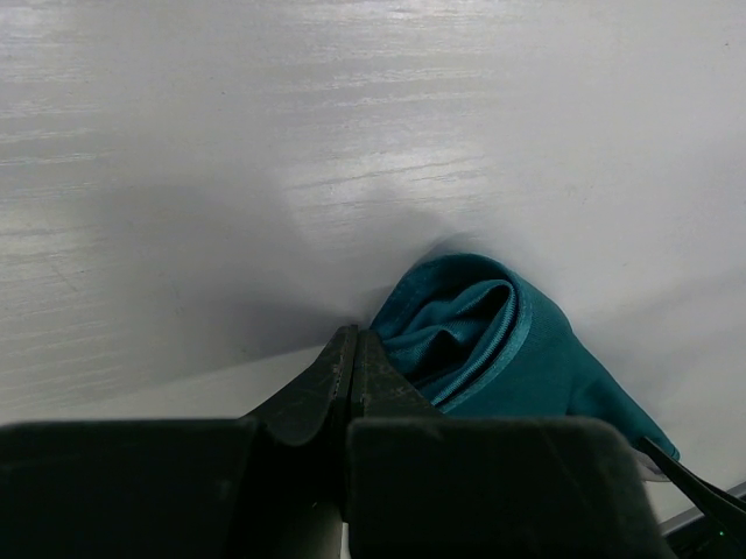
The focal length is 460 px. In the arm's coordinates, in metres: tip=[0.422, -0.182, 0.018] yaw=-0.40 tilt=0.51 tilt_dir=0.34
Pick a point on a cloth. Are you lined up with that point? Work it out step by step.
Cloth: at (472, 334)
Where the gripper would land: (353, 327)
Error right in the image ≈ 0.031 m
Error up in the image ≈ 0.003 m
Image right, in the arm's axes = (cos(yaw), sin(yaw)) = (cos(-0.40), sin(-0.40)) = (0.921, -0.389)
Image up, in the arm's axes = (-sin(yaw), cos(yaw)) = (0.389, 0.921)
Move = error right · image right + error up · image up = 0.031 · (0.921, -0.389) + 0.003 · (0.389, 0.921) = (0.030, -0.009) m
Target = tip + move = (0.422, -0.182) + (0.030, -0.009) = (0.452, -0.191) m
Length of the move = √(0.030² + (-0.009)²) = 0.031 m
Lined up (within 0.02 m)? 0.031 ≥ 0.02, so no
